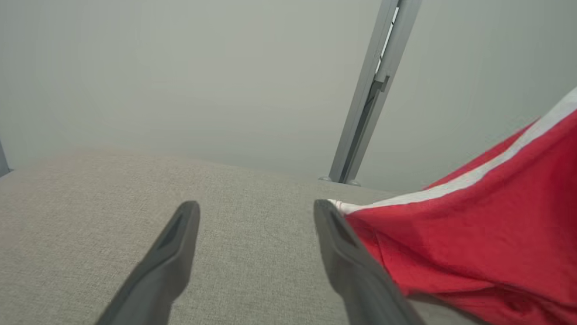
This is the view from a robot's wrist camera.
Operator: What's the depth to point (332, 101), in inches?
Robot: 26.7 in
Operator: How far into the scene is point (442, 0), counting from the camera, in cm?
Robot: 59.7 cm
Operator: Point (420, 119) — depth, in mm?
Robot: 699 mm
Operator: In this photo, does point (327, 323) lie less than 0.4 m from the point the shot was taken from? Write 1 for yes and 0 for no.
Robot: 1
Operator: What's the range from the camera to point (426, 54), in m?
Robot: 0.641 m
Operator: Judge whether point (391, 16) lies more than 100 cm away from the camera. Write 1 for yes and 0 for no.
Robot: 0
